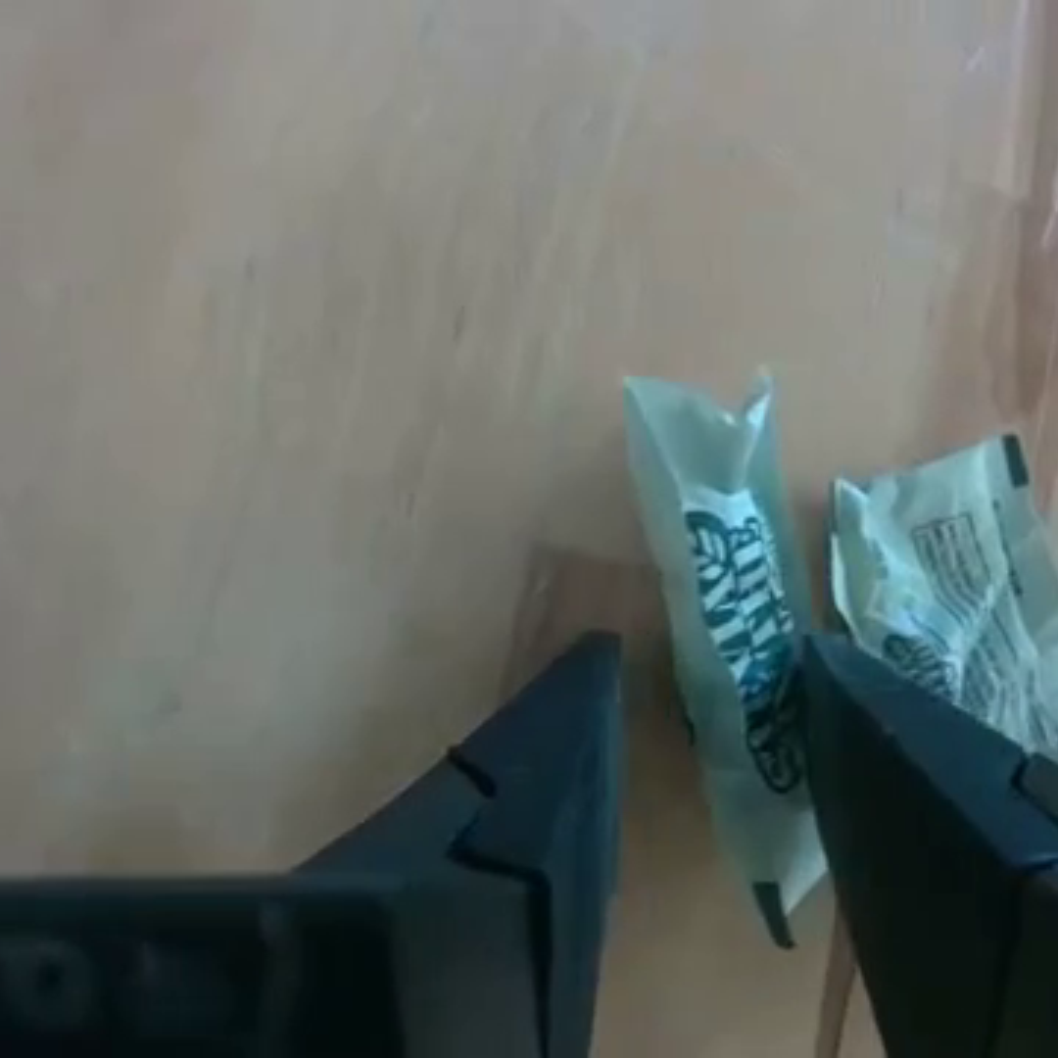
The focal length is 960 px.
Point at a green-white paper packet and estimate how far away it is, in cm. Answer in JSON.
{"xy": [700, 451], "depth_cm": 9.7}
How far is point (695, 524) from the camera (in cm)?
9.6
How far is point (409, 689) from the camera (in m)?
0.104
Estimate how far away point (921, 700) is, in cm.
9.0
